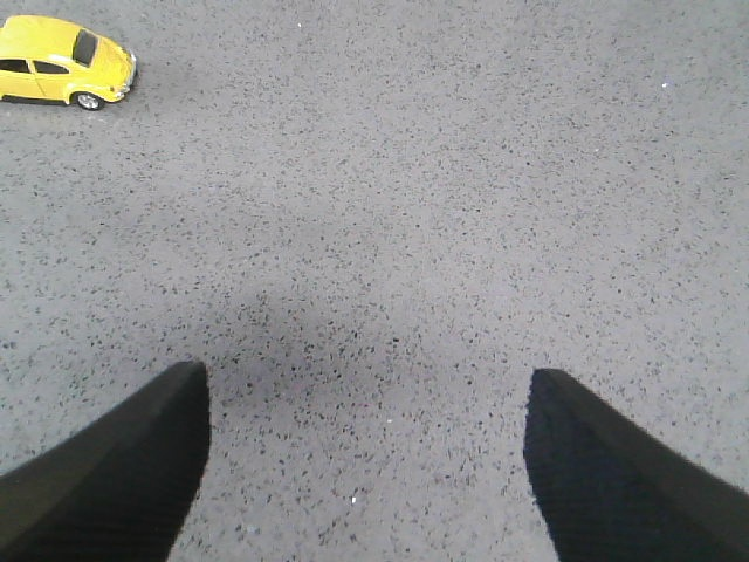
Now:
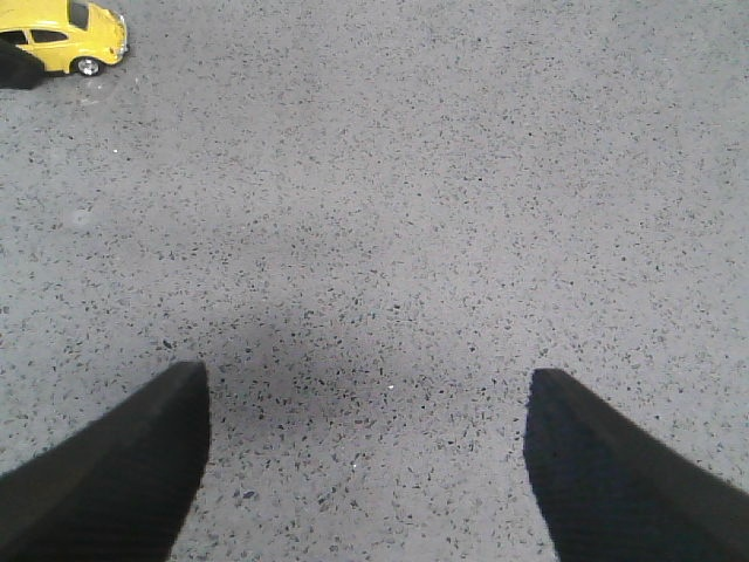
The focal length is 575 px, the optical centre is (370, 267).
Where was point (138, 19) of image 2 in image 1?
[139, 46]
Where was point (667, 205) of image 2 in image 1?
[663, 236]
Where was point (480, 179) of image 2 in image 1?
[478, 210]
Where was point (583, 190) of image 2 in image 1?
[580, 220]
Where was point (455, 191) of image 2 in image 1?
[454, 222]
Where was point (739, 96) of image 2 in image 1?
[737, 123]
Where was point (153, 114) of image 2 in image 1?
[156, 144]
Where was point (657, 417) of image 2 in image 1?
hidden
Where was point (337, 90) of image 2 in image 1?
[337, 119]
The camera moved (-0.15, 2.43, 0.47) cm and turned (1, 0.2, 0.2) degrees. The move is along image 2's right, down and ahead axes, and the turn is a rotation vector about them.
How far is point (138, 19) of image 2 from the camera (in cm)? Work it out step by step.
Same point in image 1: (139, 46)
Lens distortion: small
Corrected for the turn = (139, 46) rotated by (-1, -0.2, -0.2) degrees = (137, 58)
Disparity in y = 58 - 19 = 39 px
Pixels from centre = 58 - 267 = -209 px
Depth = (focal length * move down - pixels from centre * move ahead) / disparity = (575 * 2.43 - (-209) * 0.47) / 39 = (1397.25 - (-98.23)) / 39 = 1495.48 / 39 = 38.3 cm
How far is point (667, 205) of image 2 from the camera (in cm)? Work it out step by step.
Same point in image 1: (663, 236)
Lens distortion: small
Corrected for the turn = (663, 236) rotated by (-1, -0.2, -0.2) degrees = (660, 245)
Disparity in y = 245 - 205 = 40 px
Pixels from centre = 245 - 267 = -22 px
Depth = (focal length * move down - pixels from centre * move ahead) / disparity = (575 * 2.43 - (-22) * 0.47) / 40 = (1397.25 - (-10.34)) / 40 = 1407.59 / 40 = 35.2 cm
